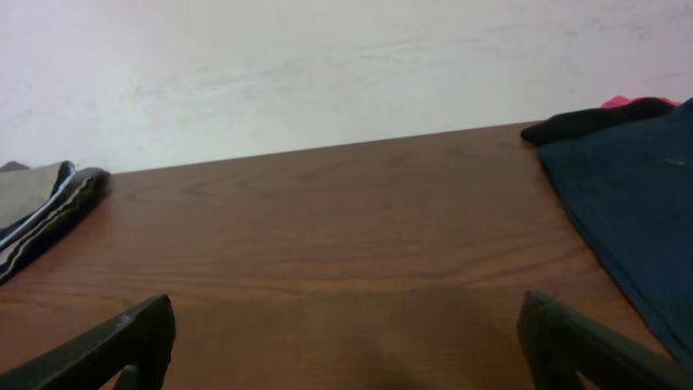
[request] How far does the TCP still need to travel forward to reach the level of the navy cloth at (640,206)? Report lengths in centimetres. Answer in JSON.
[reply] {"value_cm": 22.7}
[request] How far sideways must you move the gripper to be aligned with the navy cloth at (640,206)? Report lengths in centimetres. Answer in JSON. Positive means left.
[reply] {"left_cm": -28.1}
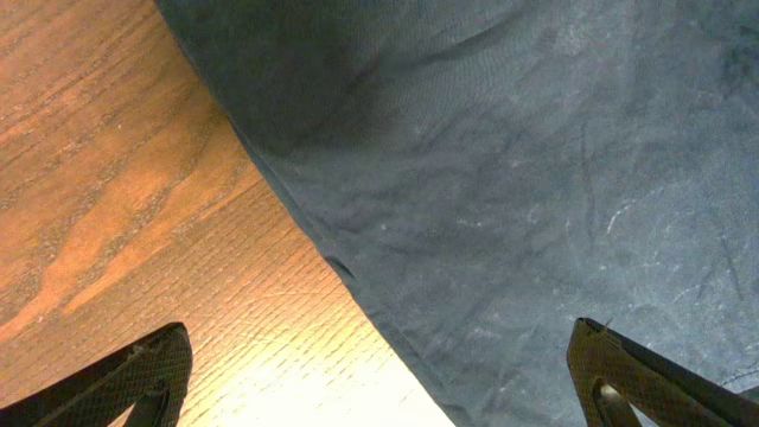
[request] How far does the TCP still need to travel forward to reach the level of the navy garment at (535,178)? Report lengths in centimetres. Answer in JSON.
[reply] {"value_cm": 13.0}
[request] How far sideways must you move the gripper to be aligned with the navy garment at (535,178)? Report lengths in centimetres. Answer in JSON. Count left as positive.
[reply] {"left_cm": -8.8}
